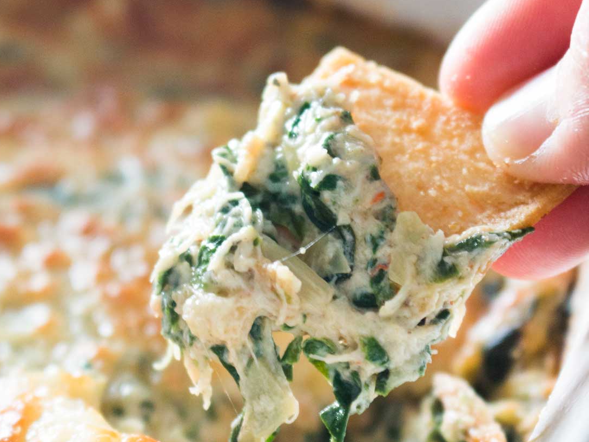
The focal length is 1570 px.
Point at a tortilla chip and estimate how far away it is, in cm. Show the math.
Location: (434, 152)
Opposite edges: (323, 59), (531, 225)
Apparent span = sqrt((531 - 323)^2 + (225 - 59)^2) = 266 px
Real span: about 4.0 cm
Distance from the camera = focal length * real span / apparent span = 1570 * 4.0 / 266 = 23.6 cm
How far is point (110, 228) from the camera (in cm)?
31.0
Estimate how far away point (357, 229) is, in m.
0.226
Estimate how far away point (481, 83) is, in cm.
25.7
